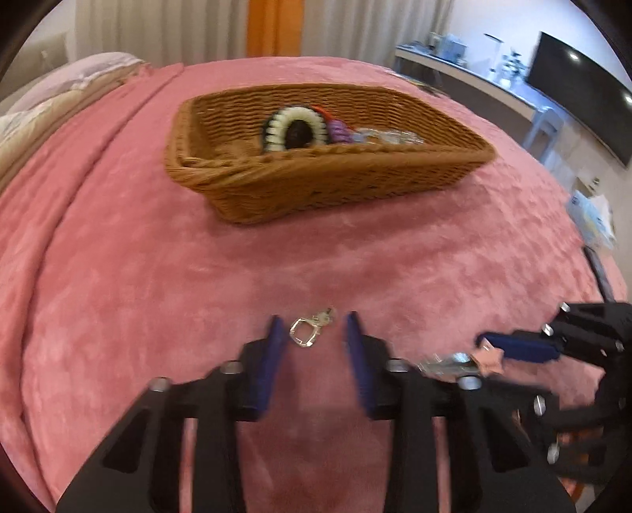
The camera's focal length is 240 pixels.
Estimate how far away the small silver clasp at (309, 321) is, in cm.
12.0
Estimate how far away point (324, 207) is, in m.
0.178
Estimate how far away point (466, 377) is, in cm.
6.5
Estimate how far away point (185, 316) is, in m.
0.116
